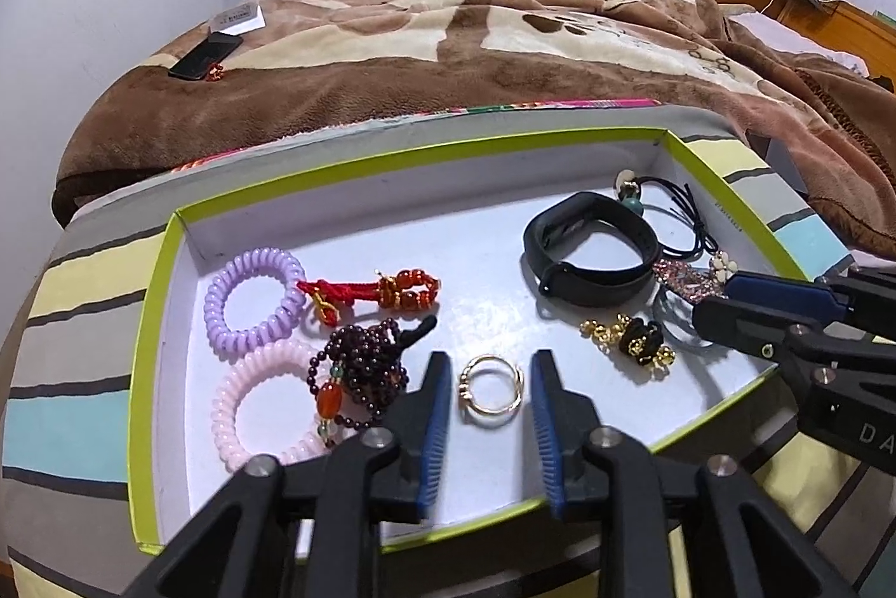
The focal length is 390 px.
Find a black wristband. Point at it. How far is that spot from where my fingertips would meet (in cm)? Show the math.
Where the fingertips would meet: pixel (488, 363), depth ≈ 13.1 cm
Black wristband: pixel (583, 288), depth ≈ 15.1 cm
Forward = object depth - fingertip depth = 15.1 - 13.1 = 2.0 cm
Right of the fingertips ≈ 3.8 cm
Down from the fingertips ≈ -2.4 cm
Distance = √(forward² + right² + down²) = √(2.0² + 3.8² + (-2.4)²) = 4.9 cm
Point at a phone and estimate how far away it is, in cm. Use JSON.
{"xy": [192, 67], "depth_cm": 46.1}
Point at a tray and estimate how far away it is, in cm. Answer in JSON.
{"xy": [449, 211], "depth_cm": 19.6}
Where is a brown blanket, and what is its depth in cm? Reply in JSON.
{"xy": [365, 41], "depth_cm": 54.6}
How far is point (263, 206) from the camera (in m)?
0.162
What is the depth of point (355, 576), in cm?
4.2
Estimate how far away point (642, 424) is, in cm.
12.8
